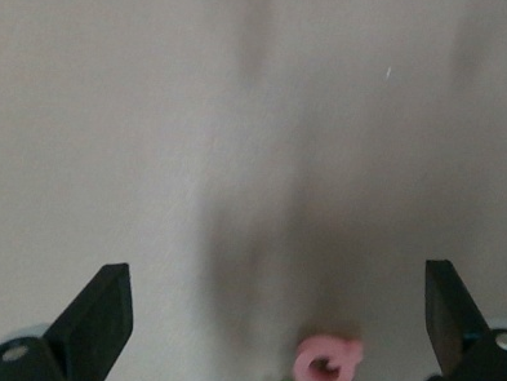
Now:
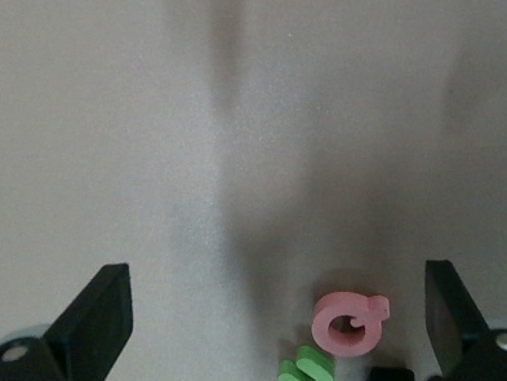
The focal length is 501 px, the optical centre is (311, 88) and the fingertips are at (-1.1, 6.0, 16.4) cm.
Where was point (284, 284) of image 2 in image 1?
[268, 319]
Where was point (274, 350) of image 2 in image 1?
out of view
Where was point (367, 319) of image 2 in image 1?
[343, 360]
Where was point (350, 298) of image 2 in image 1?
[329, 341]
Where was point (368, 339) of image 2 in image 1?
[343, 379]
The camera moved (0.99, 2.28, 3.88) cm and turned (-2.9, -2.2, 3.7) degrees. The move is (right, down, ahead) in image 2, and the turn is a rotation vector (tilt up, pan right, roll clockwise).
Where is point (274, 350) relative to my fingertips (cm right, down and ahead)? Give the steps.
In image 1: out of view, so can't triangulate
Estimated depth ≈ 25.7 cm
Right of the camera ≈ -1.9 cm
Down from the camera ≈ 13.6 cm
Offset = (right, down, depth) − fingertips = (-1.9, 13.6, 25.7) − (-1.1, 6.0, 16.4) = (-0.8, 7.6, 9.3) cm
Between the fingers? no
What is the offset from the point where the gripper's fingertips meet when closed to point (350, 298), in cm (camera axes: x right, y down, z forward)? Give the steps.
In image 1: (329, 341)
Lens distortion: small
Without the rotation = (329, 341) rotated by (2.9, 2.2, -3.7) degrees = (363, 308)
Parallax in x = 363 − 350 = 13 px
Pixels from centre = 363 − 311 = 52 px
Depth = (focal length × move right − pixels from centre × move ahead) / parallax = (501 × 0.99 − 52 × 3.88) / 13 = (495.99 − 201.76) / 13 = 294.23 / 13 = 22.6 cm
Right of the camera = (x − centre x) × depth / focal length = (350 − 311) × 22.6 / 501 = 1.8 cm
Down from the camera = (y − centre y) × depth / focal length = (298 − 88) × 22.6 / 501 = 9.5 cm
Offset = (right, down, depth) − fingertips = (1.8, 9.5, 22.6) − (-1.1, 6.0, 16.4) = (2.9, 3.5, 6.2) cm
Between the fingers? no
